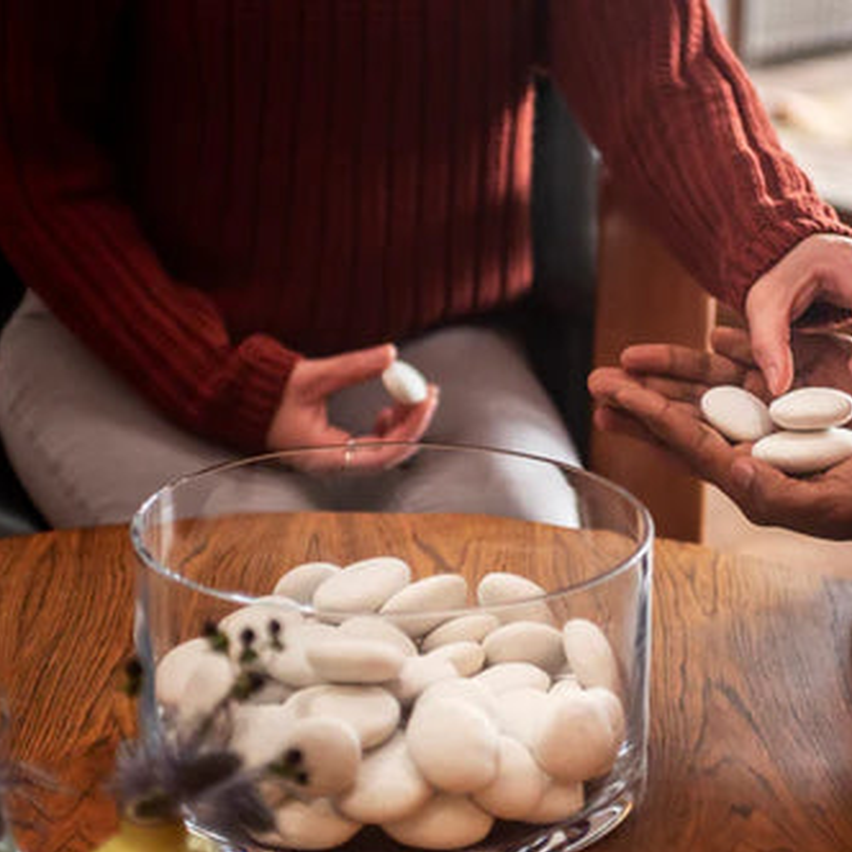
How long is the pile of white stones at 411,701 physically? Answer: about 0.20 m
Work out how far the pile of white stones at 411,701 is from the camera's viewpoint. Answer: about 1.13 m
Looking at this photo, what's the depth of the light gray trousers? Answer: about 1.71 m
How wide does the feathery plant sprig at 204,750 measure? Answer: about 0.08 m
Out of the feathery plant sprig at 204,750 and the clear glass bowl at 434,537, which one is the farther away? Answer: the clear glass bowl
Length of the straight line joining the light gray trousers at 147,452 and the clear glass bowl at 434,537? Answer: about 0.42 m
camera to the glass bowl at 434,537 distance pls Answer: about 1.35 m
